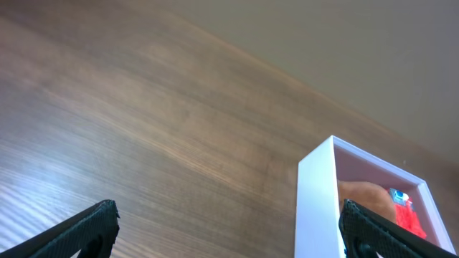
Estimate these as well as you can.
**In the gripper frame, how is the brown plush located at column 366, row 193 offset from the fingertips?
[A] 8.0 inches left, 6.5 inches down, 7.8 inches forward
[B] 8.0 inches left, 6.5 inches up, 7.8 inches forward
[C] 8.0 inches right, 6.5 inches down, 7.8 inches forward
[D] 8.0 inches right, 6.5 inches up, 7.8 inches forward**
[C] 8.0 inches right, 6.5 inches down, 7.8 inches forward

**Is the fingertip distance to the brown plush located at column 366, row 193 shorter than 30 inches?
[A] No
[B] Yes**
[B] Yes

